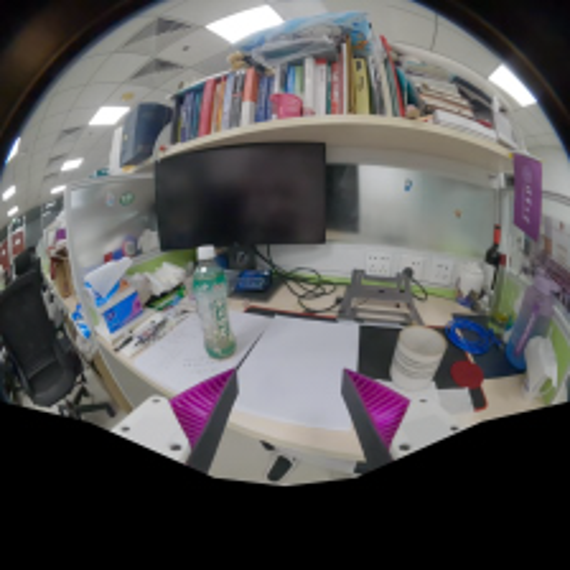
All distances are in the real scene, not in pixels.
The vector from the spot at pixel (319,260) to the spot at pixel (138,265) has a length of 606 mm.
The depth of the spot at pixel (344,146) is 577 mm.
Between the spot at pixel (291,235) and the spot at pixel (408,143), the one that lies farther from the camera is the spot at pixel (291,235).
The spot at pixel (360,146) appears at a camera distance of 561 mm.
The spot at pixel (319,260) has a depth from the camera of 745 mm.
